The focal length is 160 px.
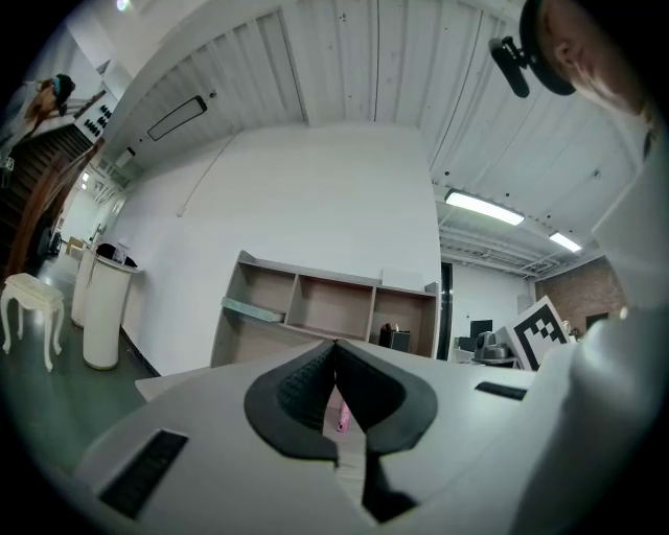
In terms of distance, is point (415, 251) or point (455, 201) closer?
point (415, 251)

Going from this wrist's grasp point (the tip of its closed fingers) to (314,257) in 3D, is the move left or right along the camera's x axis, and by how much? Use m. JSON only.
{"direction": "left", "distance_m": 0.103}

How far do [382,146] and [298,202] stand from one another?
2.677ft

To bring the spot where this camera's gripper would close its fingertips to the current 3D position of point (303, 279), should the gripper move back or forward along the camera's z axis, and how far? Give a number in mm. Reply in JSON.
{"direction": "forward", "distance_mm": 575}

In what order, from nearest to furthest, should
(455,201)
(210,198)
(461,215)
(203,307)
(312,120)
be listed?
(203,307), (210,198), (312,120), (455,201), (461,215)

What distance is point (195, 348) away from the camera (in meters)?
0.665

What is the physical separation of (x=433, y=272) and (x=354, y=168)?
812 millimetres

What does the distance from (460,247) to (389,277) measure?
3.355 meters

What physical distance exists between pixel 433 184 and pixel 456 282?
256.8 centimetres

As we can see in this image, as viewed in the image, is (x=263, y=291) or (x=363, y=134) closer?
(x=263, y=291)

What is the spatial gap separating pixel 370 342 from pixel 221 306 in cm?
77.9

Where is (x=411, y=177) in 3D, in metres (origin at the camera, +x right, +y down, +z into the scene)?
(0.520, -0.584, 0.909)

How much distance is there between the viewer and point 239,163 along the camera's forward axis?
1.134 metres

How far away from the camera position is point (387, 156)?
3.259 feet

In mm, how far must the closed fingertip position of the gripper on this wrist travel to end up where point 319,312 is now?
603

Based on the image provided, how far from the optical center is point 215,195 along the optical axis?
1.025m

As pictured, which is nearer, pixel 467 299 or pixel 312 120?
pixel 312 120

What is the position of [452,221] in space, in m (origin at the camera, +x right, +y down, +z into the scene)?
(1.950, -0.719, 2.185)

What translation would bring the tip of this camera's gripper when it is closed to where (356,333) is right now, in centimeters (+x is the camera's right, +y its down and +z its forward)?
(9.5, 24.6, 53.4)

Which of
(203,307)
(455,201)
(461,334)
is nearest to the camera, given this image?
(203,307)

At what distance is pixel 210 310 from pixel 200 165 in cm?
165.0

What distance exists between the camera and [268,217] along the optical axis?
88.7 centimetres

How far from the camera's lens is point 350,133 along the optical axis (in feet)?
3.712

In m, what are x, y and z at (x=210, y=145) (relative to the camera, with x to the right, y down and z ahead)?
(-1.550, -1.510, 1.406)

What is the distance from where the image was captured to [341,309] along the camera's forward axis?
683mm

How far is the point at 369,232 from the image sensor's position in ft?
2.609

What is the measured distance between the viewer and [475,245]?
8.030 ft
